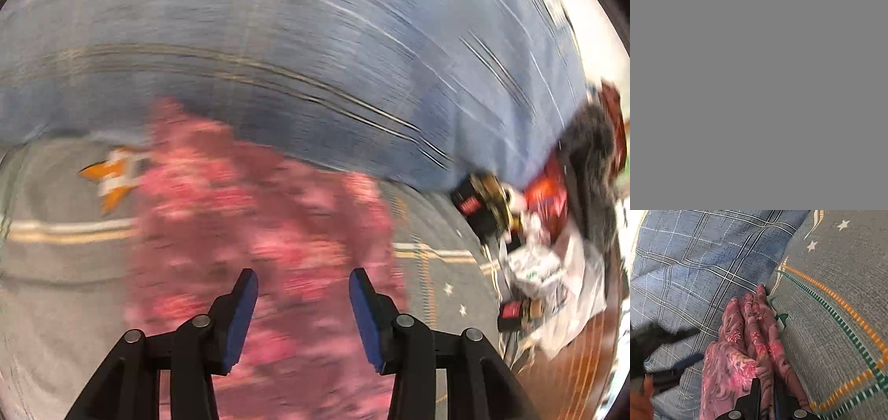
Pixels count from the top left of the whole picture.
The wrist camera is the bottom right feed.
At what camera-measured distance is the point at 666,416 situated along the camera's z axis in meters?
0.600

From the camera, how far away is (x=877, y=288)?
0.248 feet

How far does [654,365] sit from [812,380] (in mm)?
637

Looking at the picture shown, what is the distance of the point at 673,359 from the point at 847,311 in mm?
555

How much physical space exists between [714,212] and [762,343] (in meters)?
0.365

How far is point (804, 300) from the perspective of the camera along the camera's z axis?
0.518 ft

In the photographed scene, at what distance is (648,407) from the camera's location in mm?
158

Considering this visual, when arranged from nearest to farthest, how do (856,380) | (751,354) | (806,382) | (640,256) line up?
(856,380) < (806,382) < (751,354) < (640,256)

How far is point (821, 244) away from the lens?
165 mm

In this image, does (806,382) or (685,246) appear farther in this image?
(685,246)

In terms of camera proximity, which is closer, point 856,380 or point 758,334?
point 856,380

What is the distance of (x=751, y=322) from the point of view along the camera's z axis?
0.208m

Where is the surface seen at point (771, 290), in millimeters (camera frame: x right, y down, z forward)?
(21, -41, 271)

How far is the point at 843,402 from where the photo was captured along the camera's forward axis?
7.0 centimetres

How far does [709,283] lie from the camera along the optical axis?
0.393 m

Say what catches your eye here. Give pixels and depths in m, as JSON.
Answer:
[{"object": "grey sheet", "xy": [880, 291], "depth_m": 0.073}, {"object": "blue plaid pillow", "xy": [709, 239], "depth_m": 0.361}]

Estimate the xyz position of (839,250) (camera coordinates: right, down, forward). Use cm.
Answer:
(7.2, -6.3, 12.9)

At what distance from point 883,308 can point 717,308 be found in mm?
384
